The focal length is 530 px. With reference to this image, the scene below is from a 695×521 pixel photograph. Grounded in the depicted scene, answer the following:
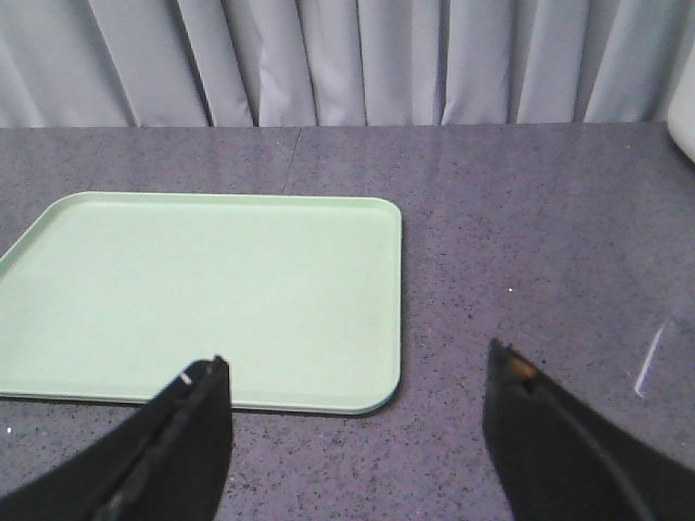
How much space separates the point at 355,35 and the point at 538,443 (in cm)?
65.9

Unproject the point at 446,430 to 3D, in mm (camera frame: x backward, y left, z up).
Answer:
(-363, -70, -123)

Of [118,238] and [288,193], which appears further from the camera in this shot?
[288,193]

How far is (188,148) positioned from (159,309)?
315 millimetres

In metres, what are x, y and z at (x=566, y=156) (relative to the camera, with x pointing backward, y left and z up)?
(-0.649, -0.268, 0.110)

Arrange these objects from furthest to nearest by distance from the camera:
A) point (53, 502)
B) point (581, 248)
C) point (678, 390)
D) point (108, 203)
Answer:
point (108, 203) > point (581, 248) > point (678, 390) > point (53, 502)

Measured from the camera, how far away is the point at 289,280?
0.48 metres

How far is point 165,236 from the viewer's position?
0.54 meters

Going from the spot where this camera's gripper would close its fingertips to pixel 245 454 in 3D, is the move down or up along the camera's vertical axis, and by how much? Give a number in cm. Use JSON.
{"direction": "down", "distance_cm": 10.4}

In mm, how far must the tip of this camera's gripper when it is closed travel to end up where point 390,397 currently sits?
280

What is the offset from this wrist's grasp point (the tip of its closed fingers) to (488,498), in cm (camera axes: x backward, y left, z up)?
(-21.0, -8.4, -12.0)

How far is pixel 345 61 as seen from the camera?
693 millimetres

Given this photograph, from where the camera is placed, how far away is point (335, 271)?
0.49 meters

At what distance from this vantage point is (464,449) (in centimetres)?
35.2

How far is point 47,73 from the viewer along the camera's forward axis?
0.72 metres

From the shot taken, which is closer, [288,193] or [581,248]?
[581,248]

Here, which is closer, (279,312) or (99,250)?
(279,312)

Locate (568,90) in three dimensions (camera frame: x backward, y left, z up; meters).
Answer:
(-0.696, -0.290, 0.203)

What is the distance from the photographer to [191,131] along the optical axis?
2.442 feet

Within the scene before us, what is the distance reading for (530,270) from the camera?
488 millimetres

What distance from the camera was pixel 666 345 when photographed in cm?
41.4

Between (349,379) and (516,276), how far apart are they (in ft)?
0.62

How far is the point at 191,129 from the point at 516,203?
0.45m

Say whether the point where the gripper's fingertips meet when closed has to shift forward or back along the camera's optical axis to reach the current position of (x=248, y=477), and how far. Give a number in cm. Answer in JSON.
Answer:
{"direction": "forward", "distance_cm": 22.6}

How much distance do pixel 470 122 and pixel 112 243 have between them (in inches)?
18.90

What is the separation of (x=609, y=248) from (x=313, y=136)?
392 mm

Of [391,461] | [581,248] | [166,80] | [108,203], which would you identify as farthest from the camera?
[166,80]
